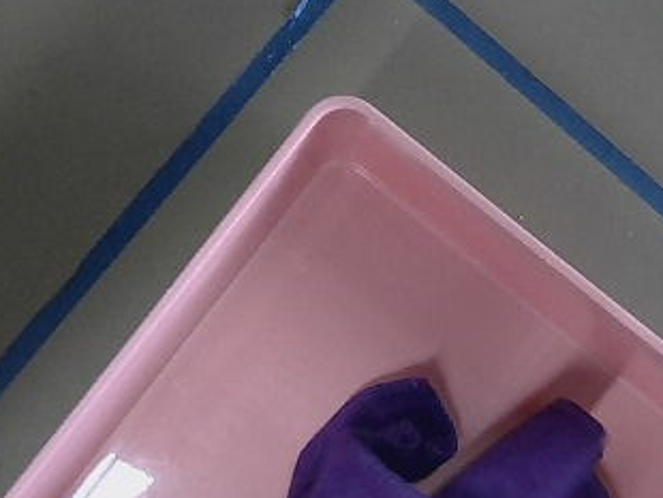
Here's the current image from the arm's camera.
Depth to point 435,343, please. Round it. Say it as you would aloud. -> Forty-three centimetres
What's the range from the camera to point 381,78? Round it. Say it as you would aloud. -> Forty-three centimetres
camera to point 214,120 distance pls
Round it. Say it as you would aloud. -> Forty-three centimetres
What is the distance between the camera and point 97,208? Round it. Say it as you would aloud. -> Forty-three centimetres
In this picture, how far from the camera is point 505,398? Round it. Say it as you would aloud. -> Forty-three centimetres
Find the distance between point 430,400 and the camera. Round it. Say it as you would aloud. -> Forty-two centimetres
Tell me how far into the scene point 170,490 sits, measured from the camera. Round it. Say it as you would aloud. -> Forty-three centimetres
How far is point 505,398 located from point 435,343? Round it. Say it as you would aloud. -> Four centimetres
